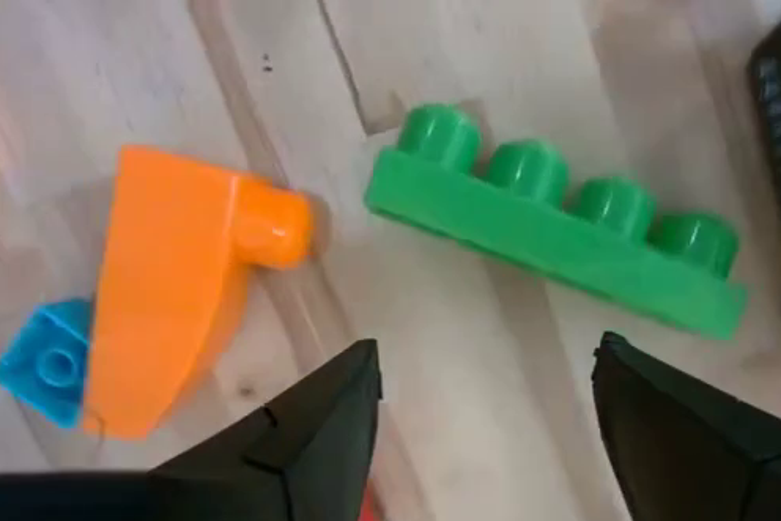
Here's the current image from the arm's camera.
An arrow drawn on the photo from the long green four-stud brick at (559, 222) to the orange brick at (167, 284) points which way horizontally, left or right?
Answer:
left
From the camera's view, would pushing the small blue brick at (44, 365) on its right side make it slide toward the long green four-stud brick at (559, 222)?
Answer:
no
The orange brick at (167, 284) sits toward which compass direction, east or west, if this photo was taken with the camera level and looking south?
Answer:
east
Camera's-eye view: which sideways move, right or left, would carry the gripper clear of the small blue brick at (44, 365)?
Answer:
right
